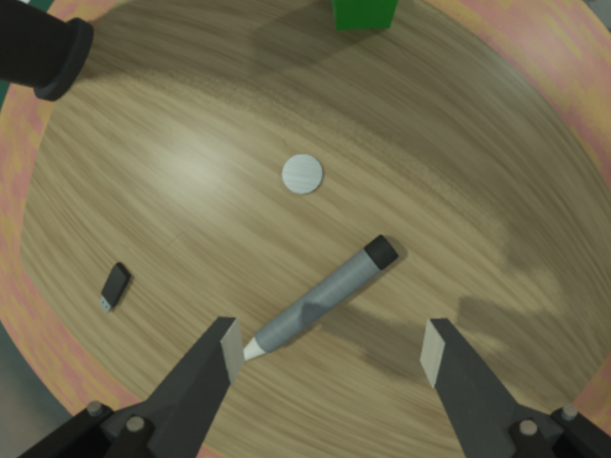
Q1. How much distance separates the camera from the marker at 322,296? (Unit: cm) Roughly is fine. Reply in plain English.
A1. The distance between the lens and the marker at 322,296 is 14 centimetres.

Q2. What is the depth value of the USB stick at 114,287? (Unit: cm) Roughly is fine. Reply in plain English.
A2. From where the picture was taken, the USB stick at 114,287 is about 17 centimetres away.

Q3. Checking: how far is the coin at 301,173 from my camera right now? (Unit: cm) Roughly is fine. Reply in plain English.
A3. The camera sees the coin at 301,173 at a depth of 15 centimetres.

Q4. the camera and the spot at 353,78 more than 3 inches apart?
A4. Yes.

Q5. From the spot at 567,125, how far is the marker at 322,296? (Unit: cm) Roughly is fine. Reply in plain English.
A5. The marker at 322,296 lies at a distance from the spot at 567,125 of about 22 centimetres.

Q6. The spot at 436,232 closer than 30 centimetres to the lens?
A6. Yes.

